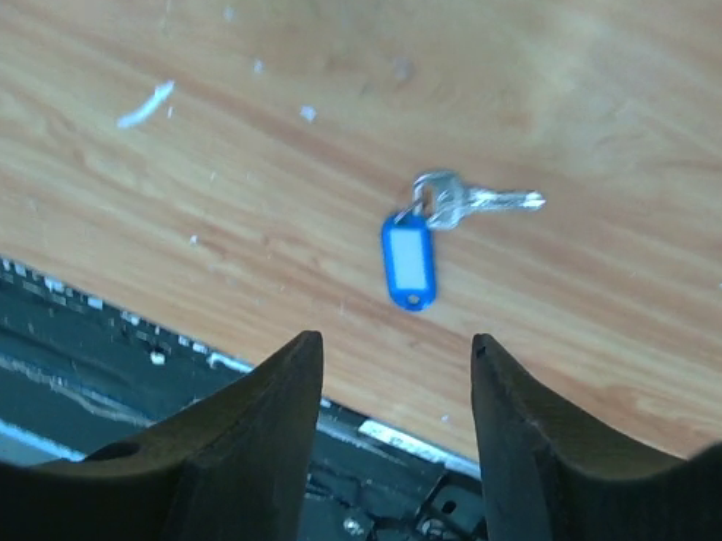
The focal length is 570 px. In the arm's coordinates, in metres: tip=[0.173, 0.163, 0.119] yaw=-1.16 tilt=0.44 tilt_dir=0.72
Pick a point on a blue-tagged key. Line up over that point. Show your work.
Blue-tagged key: at (405, 236)
Spot straight below the gripper: (440, 214)
Gap right in the picture ≈ -0.015 m
Gap up in the picture ≈ -0.010 m
Picture right, in the arm's axes = (cos(yaw), sin(yaw)) = (cos(-1.16), sin(-1.16)) = (0.399, -0.917)
Picture up, in the arm's axes = (-sin(yaw), cos(yaw)) = (0.917, 0.399)
Move = gap right · picture right + gap up · picture up = -0.015 · (0.399, -0.917) + (-0.010) · (0.917, 0.399) = (-0.015, 0.010) m
Goal = tip + move = (0.173, 0.163) + (-0.015, 0.010) = (0.158, 0.173) m
Length of the move = √((-0.015)² + 0.010²) = 0.018 m
Lined up before the move (within 0.02 m)? 0.018 < 0.02, so yes
